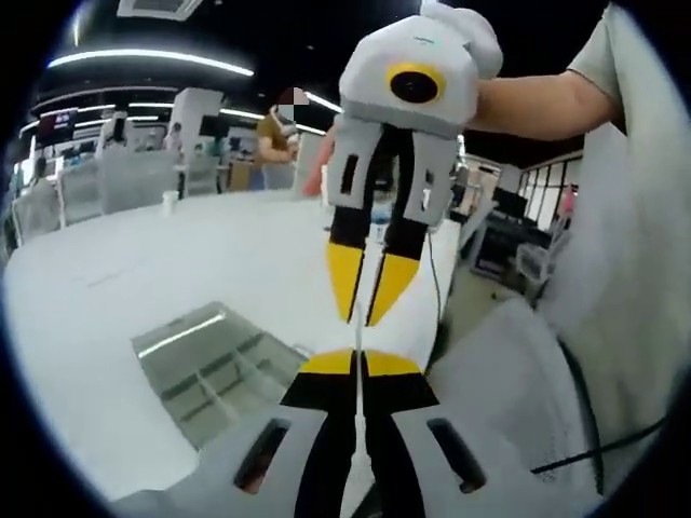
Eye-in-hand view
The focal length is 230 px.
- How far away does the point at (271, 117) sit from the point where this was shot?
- Around 58.3 in.
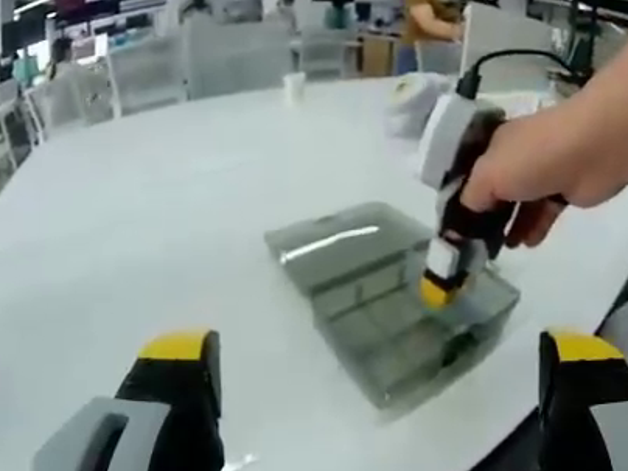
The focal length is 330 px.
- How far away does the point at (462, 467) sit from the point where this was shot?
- Around 7.3 in.
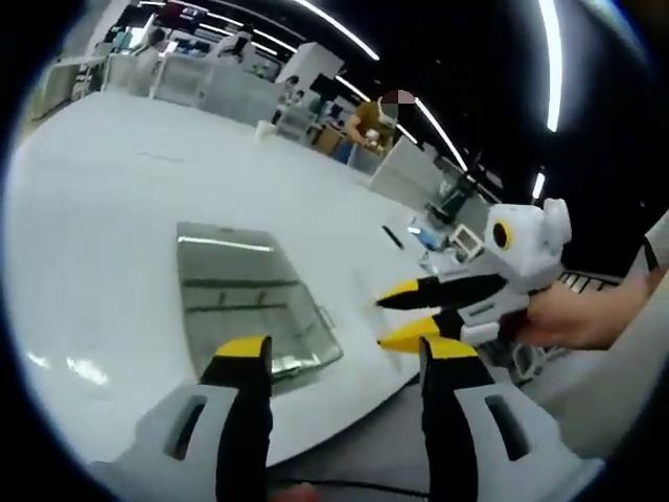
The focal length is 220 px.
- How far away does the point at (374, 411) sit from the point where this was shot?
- Around 9.4 in.
